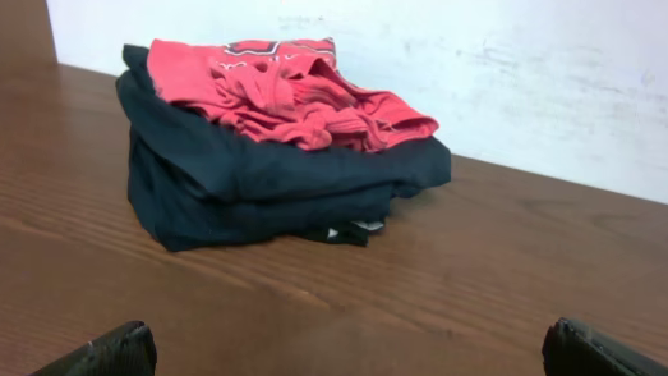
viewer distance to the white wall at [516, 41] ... 21 in.
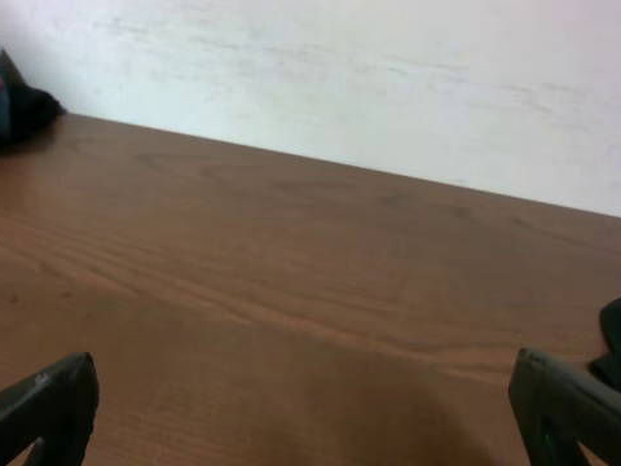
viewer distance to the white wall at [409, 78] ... 21 in.
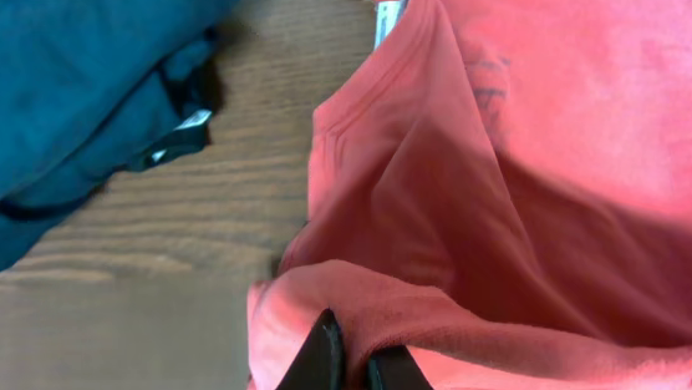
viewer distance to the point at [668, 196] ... 9 in.
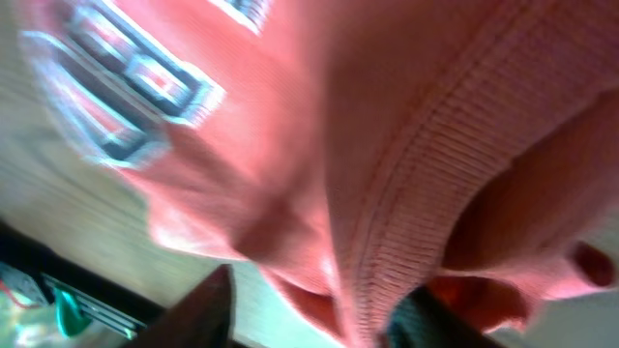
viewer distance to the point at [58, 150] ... 9 in.
